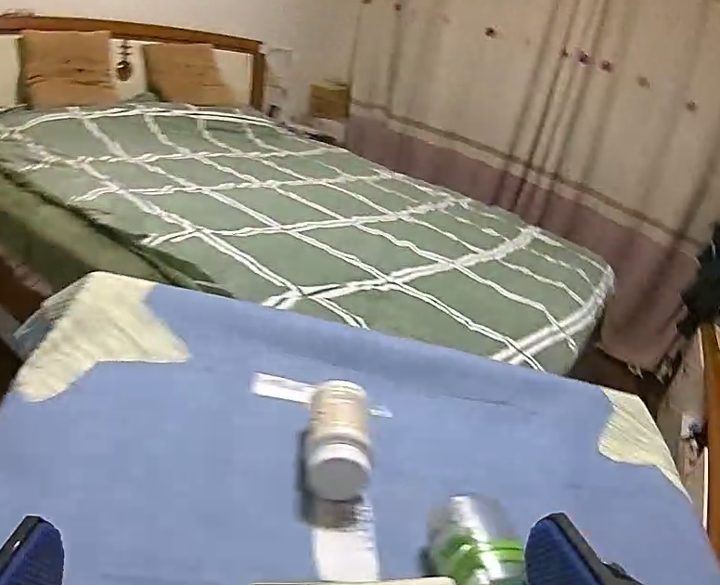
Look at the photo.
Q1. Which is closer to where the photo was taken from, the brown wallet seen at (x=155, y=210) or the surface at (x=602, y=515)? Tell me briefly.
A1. I can't spot any brown wallet.

